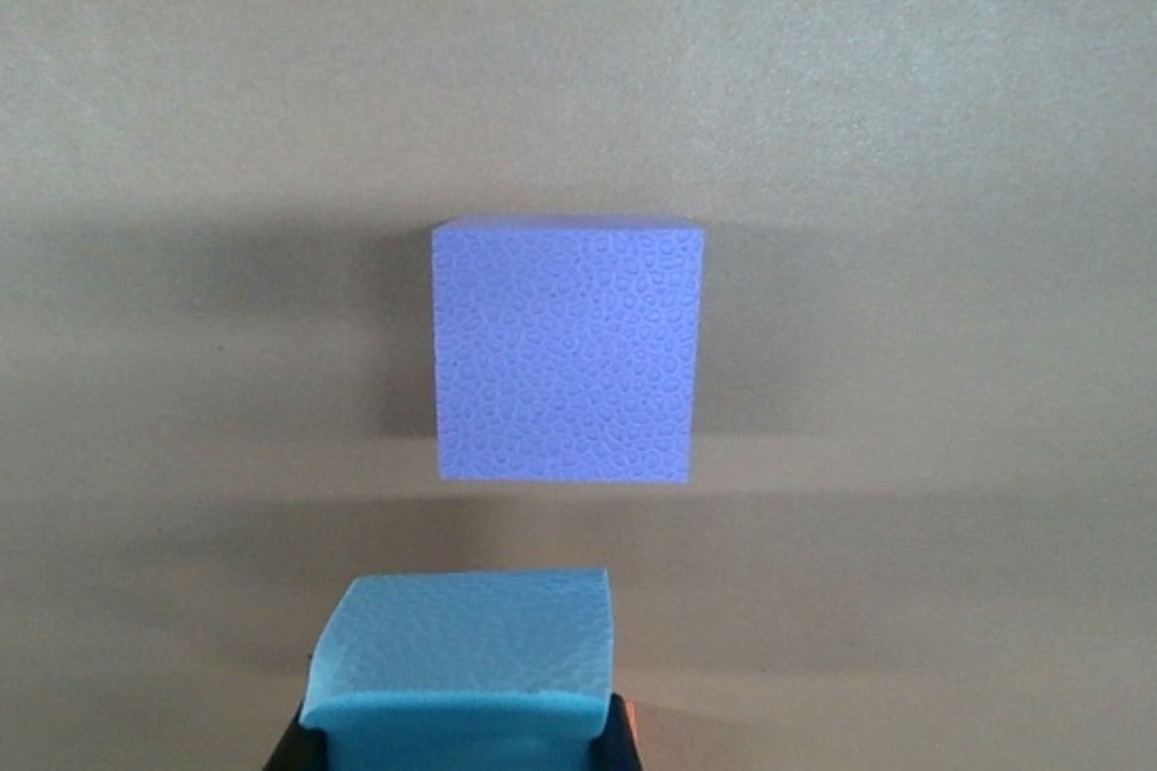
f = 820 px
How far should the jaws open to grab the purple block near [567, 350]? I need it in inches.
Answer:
approx. 2.3 inches
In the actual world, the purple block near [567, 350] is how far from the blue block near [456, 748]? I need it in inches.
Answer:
approx. 3.5 inches
